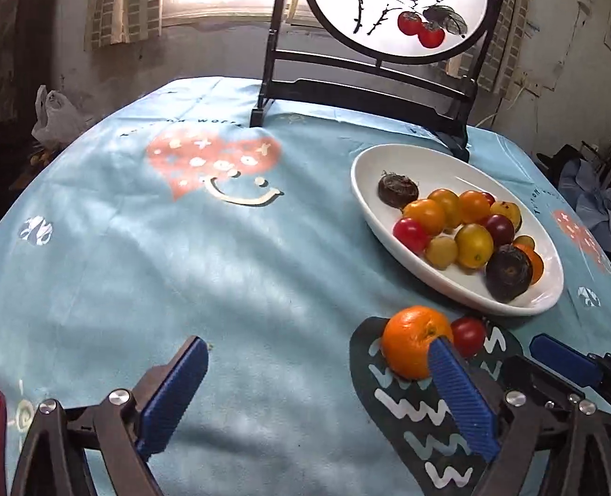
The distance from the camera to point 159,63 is 34.1 inches.
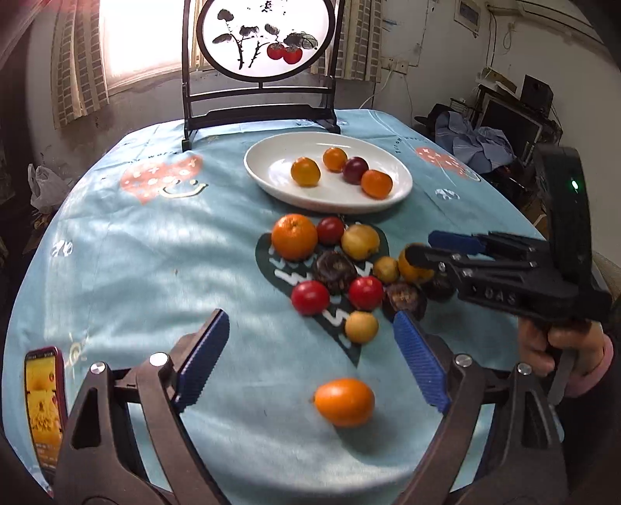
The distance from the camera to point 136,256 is 8.5 inches.
